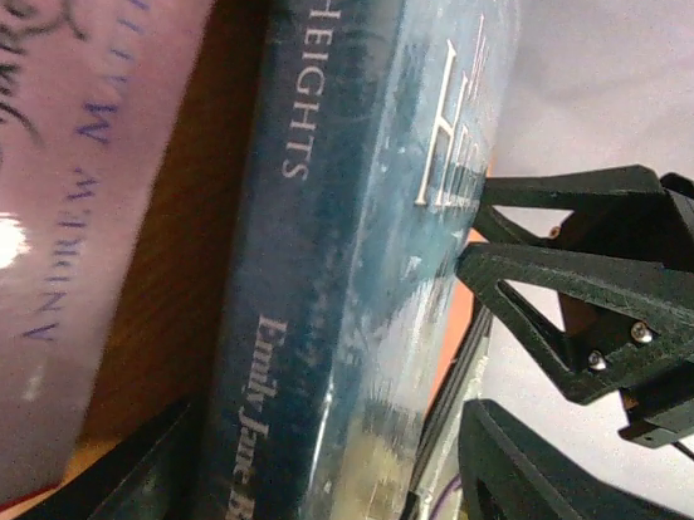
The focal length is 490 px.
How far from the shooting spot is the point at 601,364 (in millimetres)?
183

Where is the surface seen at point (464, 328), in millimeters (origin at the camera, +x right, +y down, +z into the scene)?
(97, 57, 411)

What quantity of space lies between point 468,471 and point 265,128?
5.7 cm

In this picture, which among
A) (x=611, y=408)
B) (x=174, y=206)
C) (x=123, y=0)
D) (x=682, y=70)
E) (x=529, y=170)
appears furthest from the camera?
(x=611, y=408)

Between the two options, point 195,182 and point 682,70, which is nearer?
point 195,182

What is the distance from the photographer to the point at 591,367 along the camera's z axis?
18.8 centimetres

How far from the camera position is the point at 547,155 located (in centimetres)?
37.7

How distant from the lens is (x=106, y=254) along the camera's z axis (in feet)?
0.197

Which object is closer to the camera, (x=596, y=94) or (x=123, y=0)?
(x=123, y=0)

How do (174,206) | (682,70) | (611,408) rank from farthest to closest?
(611,408)
(682,70)
(174,206)

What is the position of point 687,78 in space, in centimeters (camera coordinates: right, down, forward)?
(21.2, -11.3, 30.8)

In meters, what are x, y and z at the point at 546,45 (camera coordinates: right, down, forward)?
(0.134, -0.145, 0.330)

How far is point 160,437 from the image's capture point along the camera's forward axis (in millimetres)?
72

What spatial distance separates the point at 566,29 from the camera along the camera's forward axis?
32.0 centimetres

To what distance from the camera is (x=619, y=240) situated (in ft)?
0.684

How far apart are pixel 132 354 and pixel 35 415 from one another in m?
0.019

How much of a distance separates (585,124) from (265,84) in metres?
0.350

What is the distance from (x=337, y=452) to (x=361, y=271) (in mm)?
29

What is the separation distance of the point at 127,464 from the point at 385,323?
4.5 centimetres

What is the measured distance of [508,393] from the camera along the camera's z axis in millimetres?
570

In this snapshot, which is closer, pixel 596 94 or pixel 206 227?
pixel 206 227

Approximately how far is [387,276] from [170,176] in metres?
0.038

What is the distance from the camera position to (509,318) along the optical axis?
0.643ft
